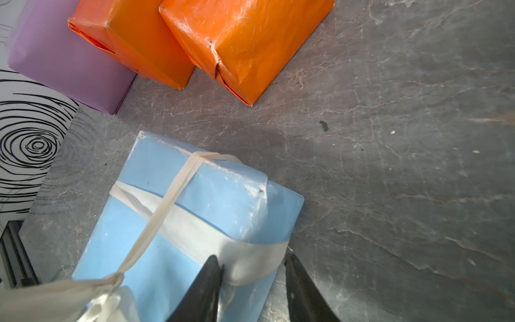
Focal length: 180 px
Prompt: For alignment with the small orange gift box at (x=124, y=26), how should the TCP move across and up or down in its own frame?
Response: left: 5.5 inches; up: 4.8 inches

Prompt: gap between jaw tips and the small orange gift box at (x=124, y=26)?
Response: around 9.9 inches

